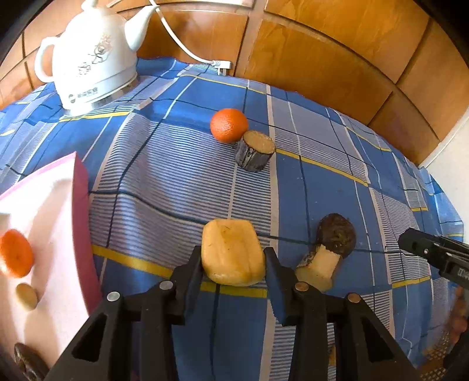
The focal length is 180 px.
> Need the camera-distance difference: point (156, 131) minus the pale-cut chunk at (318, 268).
Around 5.8 cm
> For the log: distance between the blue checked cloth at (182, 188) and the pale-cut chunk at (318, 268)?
Around 12.2 cm
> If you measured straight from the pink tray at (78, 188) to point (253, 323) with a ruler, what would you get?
Around 16.5 cm
